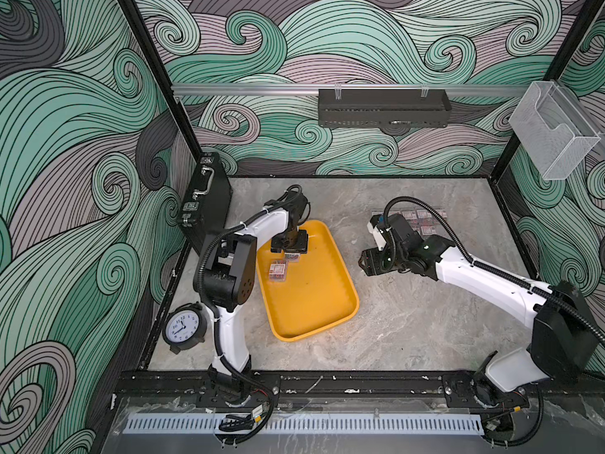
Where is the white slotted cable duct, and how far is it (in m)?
(307, 423), 0.713 m
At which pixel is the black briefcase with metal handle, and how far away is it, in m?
(202, 218), 0.868 m
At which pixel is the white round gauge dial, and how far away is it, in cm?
(184, 326), 82.9 cm
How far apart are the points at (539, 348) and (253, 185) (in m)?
1.03
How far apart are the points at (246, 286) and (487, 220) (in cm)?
90.4
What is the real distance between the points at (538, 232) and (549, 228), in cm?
5.6
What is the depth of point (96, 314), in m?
0.71
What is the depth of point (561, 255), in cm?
92.1
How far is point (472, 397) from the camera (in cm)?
73.4
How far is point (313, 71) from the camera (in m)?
0.96
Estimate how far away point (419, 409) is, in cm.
72.3
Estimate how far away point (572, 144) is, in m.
0.75
